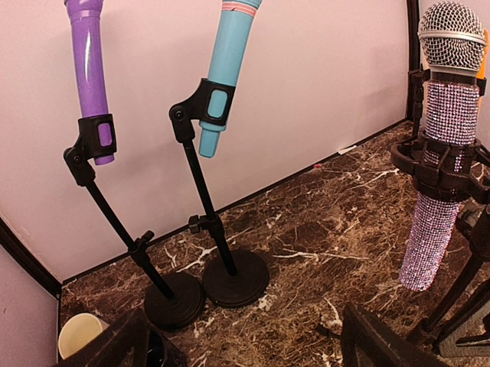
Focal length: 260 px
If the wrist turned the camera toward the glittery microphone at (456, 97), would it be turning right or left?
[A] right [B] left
A
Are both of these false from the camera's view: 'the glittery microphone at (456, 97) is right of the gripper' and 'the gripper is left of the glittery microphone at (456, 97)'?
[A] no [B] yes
A
